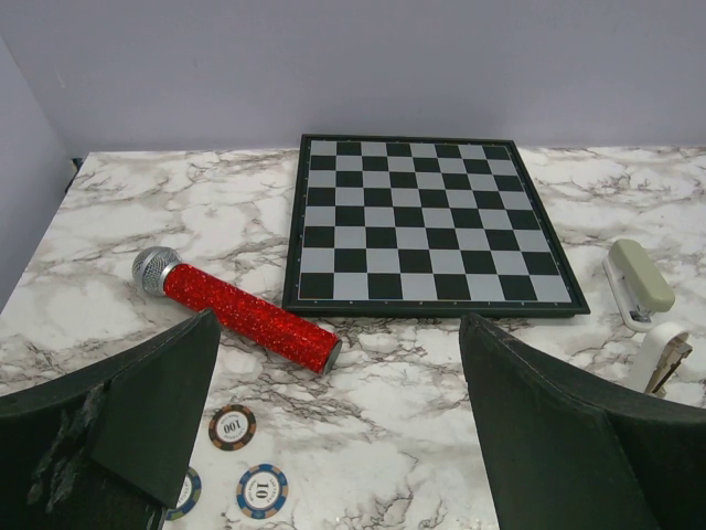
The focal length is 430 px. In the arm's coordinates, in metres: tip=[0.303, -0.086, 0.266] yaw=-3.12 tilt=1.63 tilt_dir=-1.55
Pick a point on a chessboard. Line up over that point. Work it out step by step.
Chessboard: pixel (413, 226)
Where the gripper would land: (331, 515)
Gap right in the picture: about 0.086 m
Gap up in the picture: about 0.300 m
Picture right, in the arm's axes = (cos(yaw), sin(yaw)) = (cos(-3.12), sin(-3.12)) = (-1.000, -0.022)
Picture up, in the arm's axes = (-sin(yaw), cos(yaw)) = (0.022, -1.000)
Move = gap right * picture right + gap up * picture up = 0.086 * (-1.000, -0.022) + 0.300 * (0.022, -1.000) = (-0.079, -0.302) m
Target = tip + move = (0.303, -0.086) + (-0.079, -0.302) = (0.224, -0.388) m
Distance to move = sqrt((-0.079)^2 + (-0.302)^2) = 0.312 m
Lined up before moving (within 0.02 m)? 0.312 >= 0.02, so no
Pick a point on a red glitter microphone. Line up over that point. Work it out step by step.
Red glitter microphone: pixel (160, 273)
Where the gripper would land: (331, 515)
Gap right in the picture: about -0.177 m
Gap up in the picture: about 0.202 m
Picture right, in the arm's axes = (cos(yaw), sin(yaw)) = (cos(-3.12), sin(-3.12)) = (-1.000, -0.022)
Picture up, in the arm's axes = (-sin(yaw), cos(yaw)) = (0.022, -1.000)
Move = gap right * picture right + gap up * picture up = -0.177 * (-1.000, -0.022) + 0.202 * (0.022, -1.000) = (0.181, -0.198) m
Target = tip + move = (0.303, -0.086) + (0.181, -0.198) = (0.484, -0.284) m
Distance to move = sqrt(0.181^2 + (-0.198)^2) = 0.268 m
Lined up before moving (within 0.02 m)? 0.268 >= 0.02, so no
